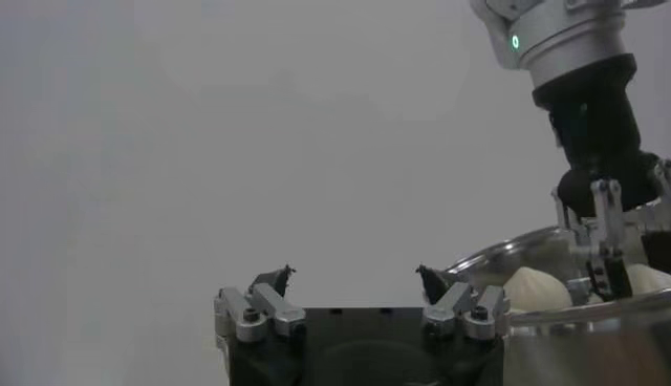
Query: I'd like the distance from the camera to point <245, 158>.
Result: 682 millimeters
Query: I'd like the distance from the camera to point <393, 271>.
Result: 672 millimeters
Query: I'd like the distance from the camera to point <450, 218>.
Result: 666 millimeters
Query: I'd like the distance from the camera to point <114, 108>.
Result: 680 millimeters
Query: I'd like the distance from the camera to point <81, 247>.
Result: 677 millimeters
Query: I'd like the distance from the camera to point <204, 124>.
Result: 683 millimeters
